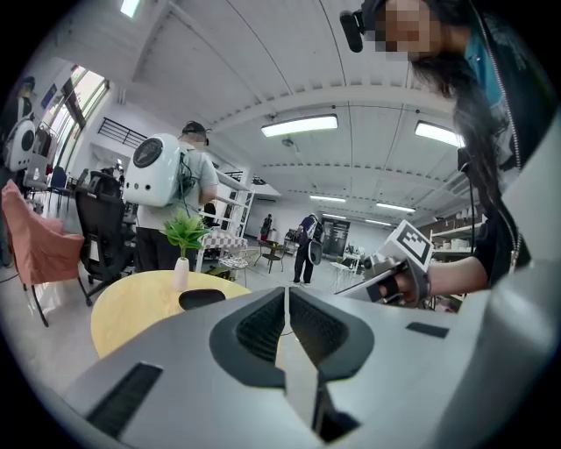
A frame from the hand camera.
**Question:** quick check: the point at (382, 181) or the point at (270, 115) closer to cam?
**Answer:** the point at (270, 115)

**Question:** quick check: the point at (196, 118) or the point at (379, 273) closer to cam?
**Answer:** the point at (379, 273)

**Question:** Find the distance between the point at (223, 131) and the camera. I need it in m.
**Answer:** 2.51 m

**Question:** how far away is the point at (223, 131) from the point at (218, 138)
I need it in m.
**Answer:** 0.21 m

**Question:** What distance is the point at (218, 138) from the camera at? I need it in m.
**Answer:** 2.62 m

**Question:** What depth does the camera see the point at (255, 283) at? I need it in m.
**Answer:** 2.35 m

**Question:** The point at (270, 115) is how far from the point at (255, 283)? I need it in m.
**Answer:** 3.03 m

